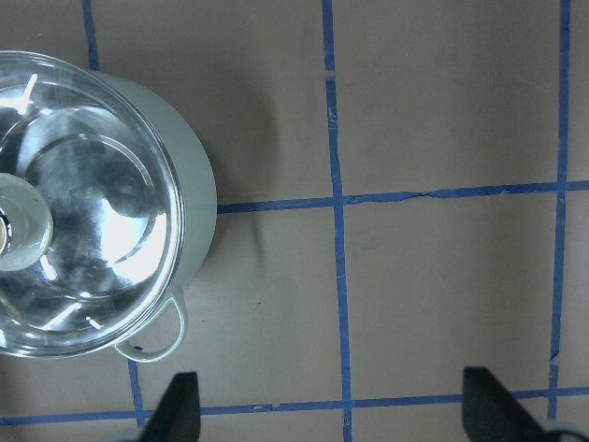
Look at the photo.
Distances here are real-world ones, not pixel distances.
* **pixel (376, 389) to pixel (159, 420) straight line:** 42 centimeters
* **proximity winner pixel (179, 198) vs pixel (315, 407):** Pixel (179, 198)
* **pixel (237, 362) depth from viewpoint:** 49 centimeters
